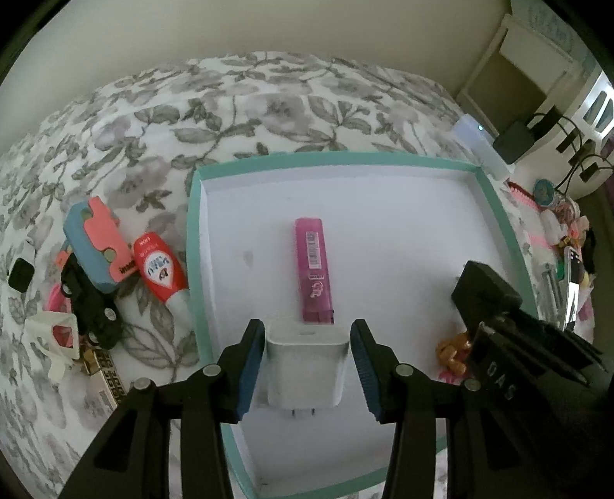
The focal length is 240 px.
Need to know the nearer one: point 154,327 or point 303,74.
The closer one is point 154,327.

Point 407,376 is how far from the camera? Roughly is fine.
The depth is 7 cm.

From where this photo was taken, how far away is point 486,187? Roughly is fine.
I'd estimate 21 cm.

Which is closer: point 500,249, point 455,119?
Closer: point 500,249

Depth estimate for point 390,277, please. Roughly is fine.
Somewhere near 17 cm.

